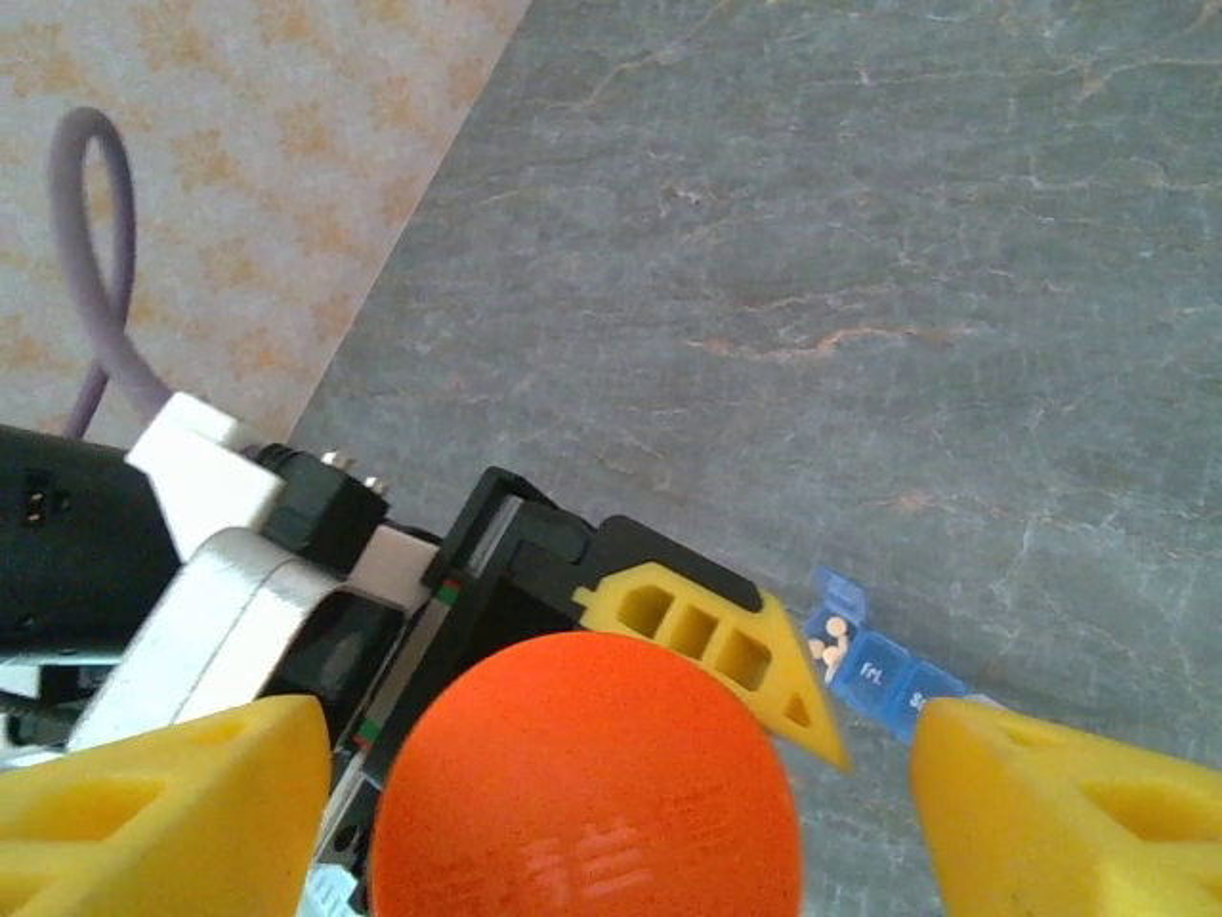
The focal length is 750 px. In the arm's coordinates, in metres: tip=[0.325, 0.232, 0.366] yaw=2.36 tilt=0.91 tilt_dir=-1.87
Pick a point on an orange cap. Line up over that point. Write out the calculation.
Orange cap: at (583, 778)
Spot straight below the gripper: (621, 733)
Error right in the picture ≈ 0.000 m
Error up in the picture ≈ -0.004 m
Picture right, in the arm's axes = (cos(yaw), sin(yaw)) = (cos(2.36), sin(2.36)) = (-0.710, 0.704)
Picture up, in the arm's axes = (-sin(yaw), cos(yaw)) = (-0.704, -0.710)
Move = error right × picture right + error up × picture up = 0.000 × (-0.710, 0.704) + (-0.004) × (-0.704, -0.710) = (0.003, 0.003) m
Goal = tip + move = (0.325, 0.232) + (0.003, 0.003) = (0.328, 0.235) m
Distance to move = √(0.003² + 0.003²) = 0.004 m
Lined up already (within 0.02 m)? 0.004 < 0.02, so yes
